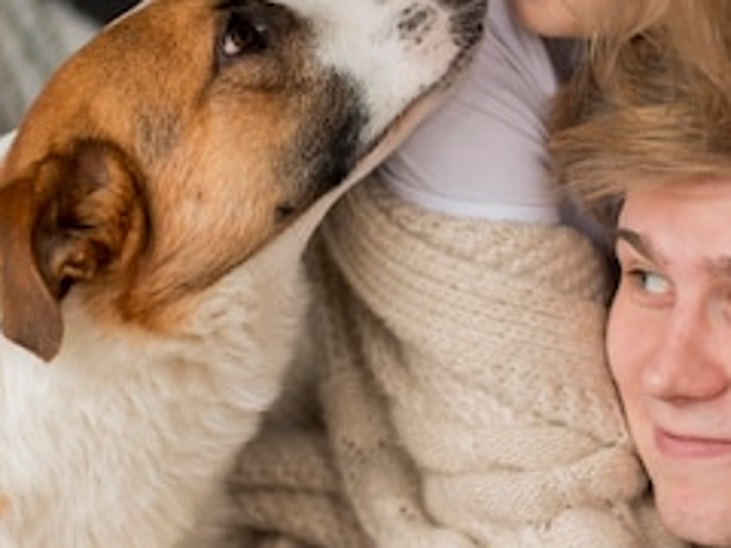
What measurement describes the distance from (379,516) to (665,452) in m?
0.23

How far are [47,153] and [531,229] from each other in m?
0.35

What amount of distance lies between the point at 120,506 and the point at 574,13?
0.49m

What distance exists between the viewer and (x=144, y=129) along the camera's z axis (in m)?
1.71

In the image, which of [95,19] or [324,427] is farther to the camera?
[95,19]

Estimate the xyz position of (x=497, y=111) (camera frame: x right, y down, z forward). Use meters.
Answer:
(0.10, -0.12, 1.77)

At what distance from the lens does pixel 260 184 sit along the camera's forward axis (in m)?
1.71

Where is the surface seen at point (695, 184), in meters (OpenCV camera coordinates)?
(0.23, -0.06, 1.67)

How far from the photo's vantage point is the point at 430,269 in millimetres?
1731

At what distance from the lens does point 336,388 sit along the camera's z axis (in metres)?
1.87

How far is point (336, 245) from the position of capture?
1829mm

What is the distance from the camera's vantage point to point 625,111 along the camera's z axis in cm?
166

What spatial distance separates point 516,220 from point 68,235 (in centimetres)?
33

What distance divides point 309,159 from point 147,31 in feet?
0.49

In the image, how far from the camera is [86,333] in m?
1.73

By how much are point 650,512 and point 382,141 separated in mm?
338

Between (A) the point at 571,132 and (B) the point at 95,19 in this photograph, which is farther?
(B) the point at 95,19

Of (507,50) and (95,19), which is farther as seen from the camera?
(95,19)

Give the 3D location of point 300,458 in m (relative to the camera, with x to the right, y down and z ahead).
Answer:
(-0.05, 0.15, 1.93)

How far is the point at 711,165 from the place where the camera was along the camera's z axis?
165 cm

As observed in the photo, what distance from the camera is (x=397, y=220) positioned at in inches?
69.2
